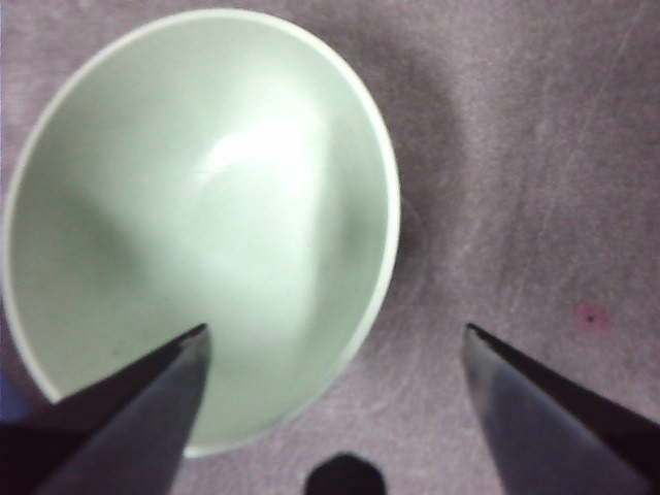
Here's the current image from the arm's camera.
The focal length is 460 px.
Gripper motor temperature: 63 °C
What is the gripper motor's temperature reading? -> 63 °C
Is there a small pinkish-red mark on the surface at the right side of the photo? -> Yes, there is a small pinkish-red mark there.
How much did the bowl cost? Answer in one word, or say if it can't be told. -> Unknown
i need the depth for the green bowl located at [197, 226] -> 20.8 centimetres
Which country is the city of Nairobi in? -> Kenya
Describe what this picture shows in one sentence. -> A pale green bowl sits on a greyish surface, with the dark, blurry fingers of a gripper at the bottom of the view.
